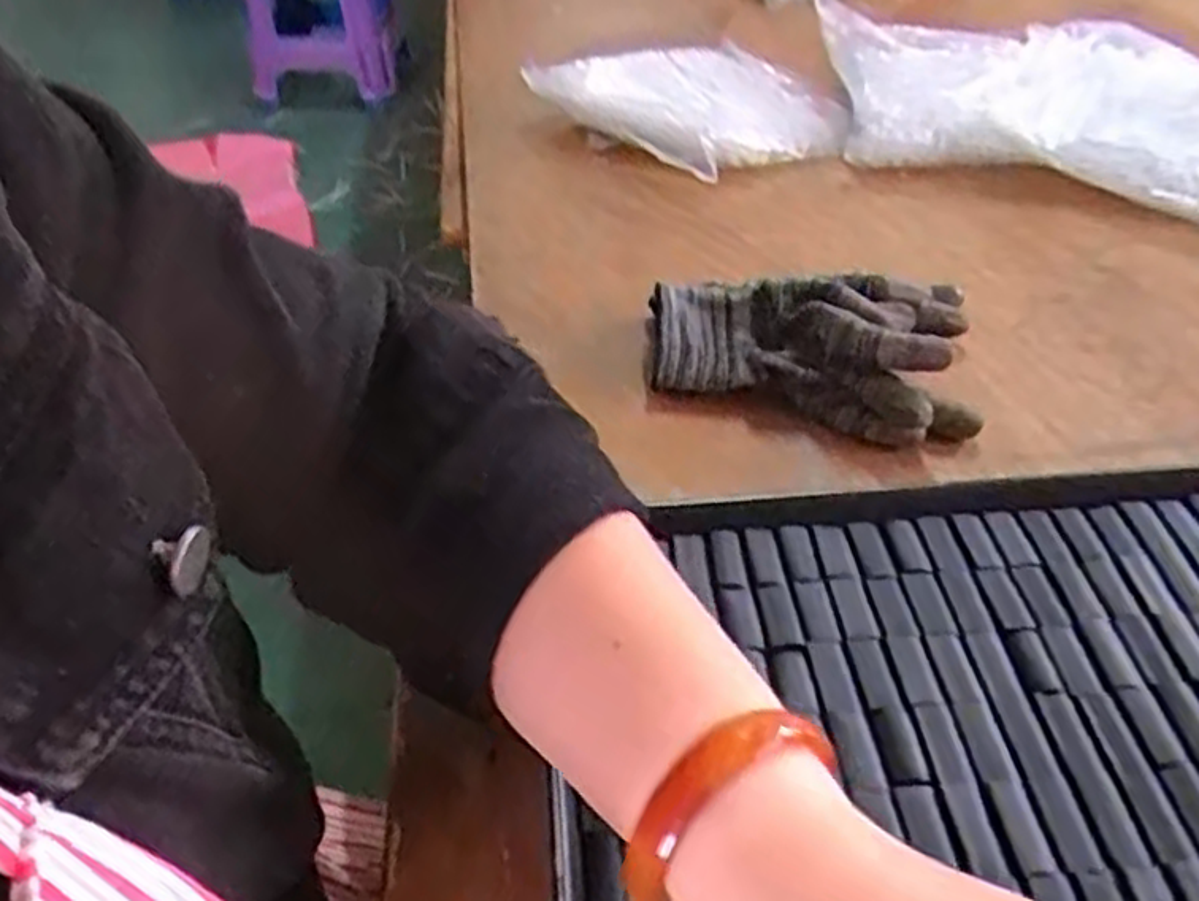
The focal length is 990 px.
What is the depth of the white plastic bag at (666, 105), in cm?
78.2
